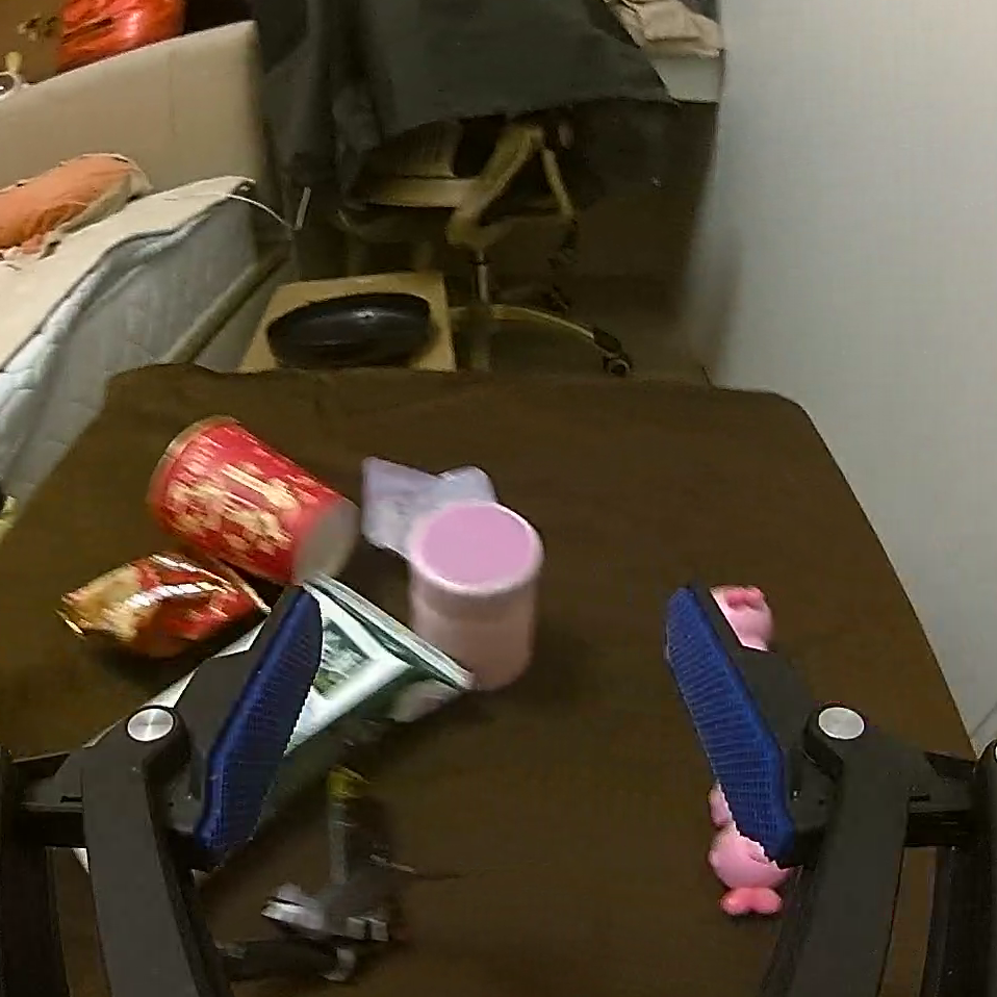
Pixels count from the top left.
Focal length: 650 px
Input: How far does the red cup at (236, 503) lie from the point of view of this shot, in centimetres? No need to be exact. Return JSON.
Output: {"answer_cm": 28}
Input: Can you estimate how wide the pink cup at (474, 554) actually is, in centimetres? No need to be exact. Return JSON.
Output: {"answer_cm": 5}
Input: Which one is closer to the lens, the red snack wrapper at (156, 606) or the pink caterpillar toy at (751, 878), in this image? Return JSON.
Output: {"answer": "pink caterpillar toy"}
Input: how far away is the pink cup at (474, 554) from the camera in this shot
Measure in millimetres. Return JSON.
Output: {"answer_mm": 240}
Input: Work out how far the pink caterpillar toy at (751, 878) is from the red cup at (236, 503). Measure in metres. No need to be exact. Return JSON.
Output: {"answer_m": 0.26}
